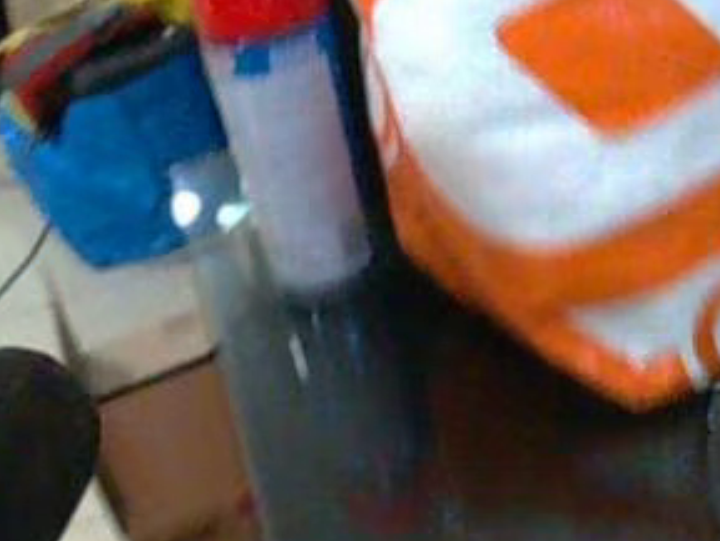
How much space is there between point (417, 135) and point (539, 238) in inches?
2.07

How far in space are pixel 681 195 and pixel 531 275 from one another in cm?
5.4

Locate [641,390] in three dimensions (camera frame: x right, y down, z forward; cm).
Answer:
(9.6, 4.1, 35.1)

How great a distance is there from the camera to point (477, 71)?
324 mm

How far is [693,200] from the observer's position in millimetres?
323

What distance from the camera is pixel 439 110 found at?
0.333m

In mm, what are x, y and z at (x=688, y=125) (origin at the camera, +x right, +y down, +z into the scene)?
(100, -44, 316)

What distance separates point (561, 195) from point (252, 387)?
0.565 feet

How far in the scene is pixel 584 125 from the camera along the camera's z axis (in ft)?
1.049

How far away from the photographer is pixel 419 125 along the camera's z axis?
0.340 metres

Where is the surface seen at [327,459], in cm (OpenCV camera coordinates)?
(-1.3, 7.4, 39.3)

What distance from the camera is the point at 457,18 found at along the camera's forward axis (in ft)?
1.057

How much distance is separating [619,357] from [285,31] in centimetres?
16.8

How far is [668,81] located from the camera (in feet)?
1.029

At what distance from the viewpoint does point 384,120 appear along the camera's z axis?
35.4cm

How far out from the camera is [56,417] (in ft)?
0.302

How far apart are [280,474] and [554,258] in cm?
13.8
